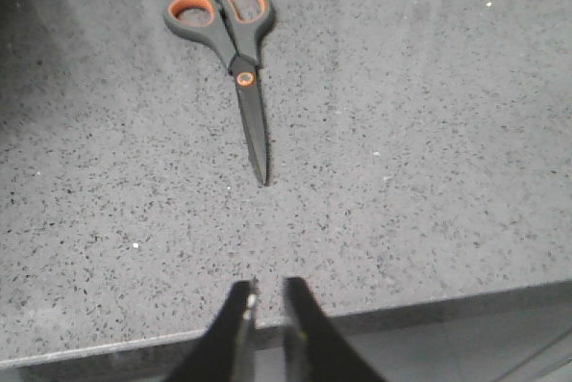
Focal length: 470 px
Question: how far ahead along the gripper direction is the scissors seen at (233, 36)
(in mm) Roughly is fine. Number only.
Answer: 251

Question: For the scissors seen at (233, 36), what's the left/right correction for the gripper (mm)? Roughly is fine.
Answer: 22 left

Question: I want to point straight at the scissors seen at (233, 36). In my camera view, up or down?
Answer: up

